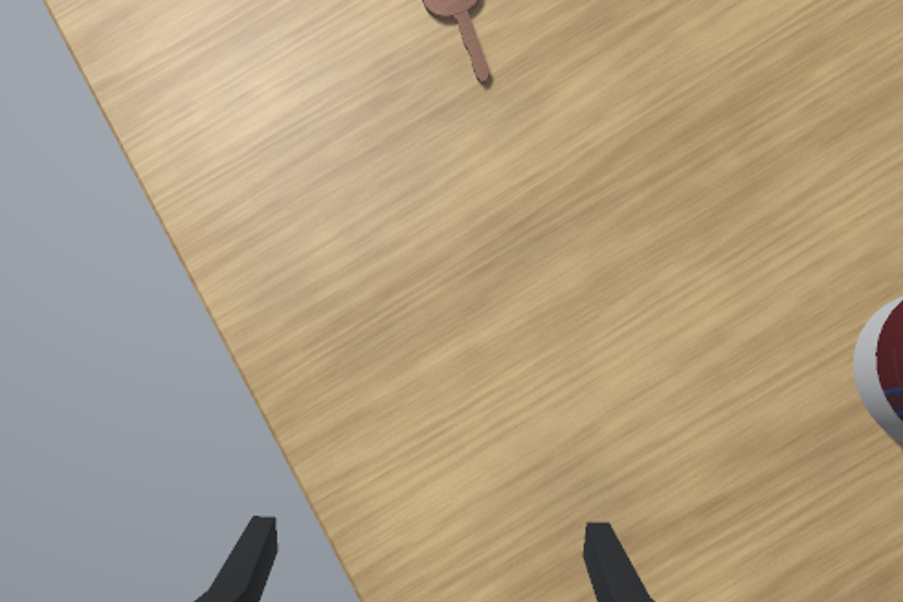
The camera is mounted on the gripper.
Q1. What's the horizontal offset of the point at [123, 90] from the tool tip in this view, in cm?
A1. 13.6 left

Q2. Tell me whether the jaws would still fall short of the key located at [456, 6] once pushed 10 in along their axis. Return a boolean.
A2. false

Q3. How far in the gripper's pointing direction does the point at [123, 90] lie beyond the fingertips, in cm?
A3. 18.7

